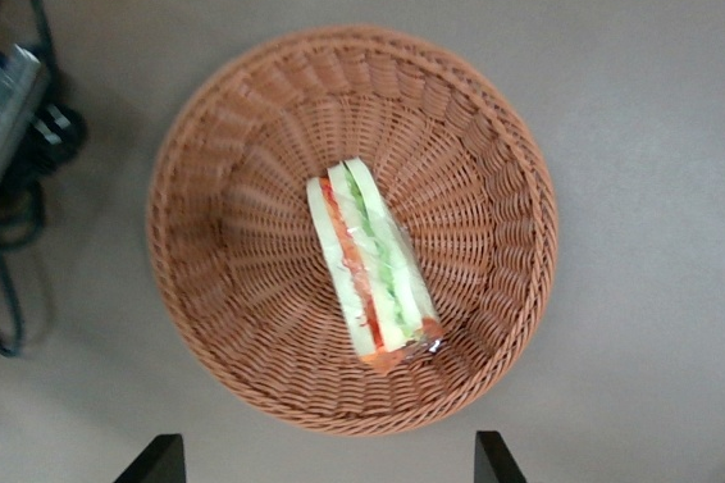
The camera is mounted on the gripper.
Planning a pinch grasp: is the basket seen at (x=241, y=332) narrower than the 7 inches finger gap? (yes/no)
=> no
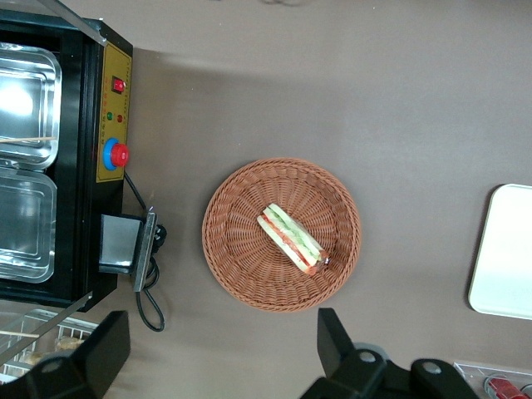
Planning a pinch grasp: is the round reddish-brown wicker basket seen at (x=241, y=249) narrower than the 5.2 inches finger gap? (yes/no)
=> no
